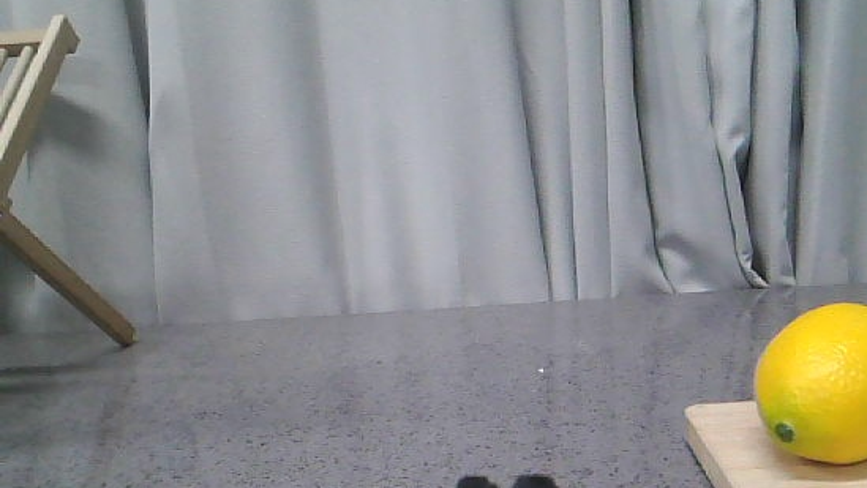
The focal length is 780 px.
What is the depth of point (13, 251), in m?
0.564
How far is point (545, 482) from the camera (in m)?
0.107
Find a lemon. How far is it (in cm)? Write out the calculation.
Location: (844, 373)
Edge pixels: (841, 304), (841, 463)
Size in the image = 463 − 304 = 159 px
Real size ≈ 7.2 cm
Depth = focal length × real size ÷ size in the image = 780 × 7.2 ÷ 159 = 35.3 cm
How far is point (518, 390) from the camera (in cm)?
52.1
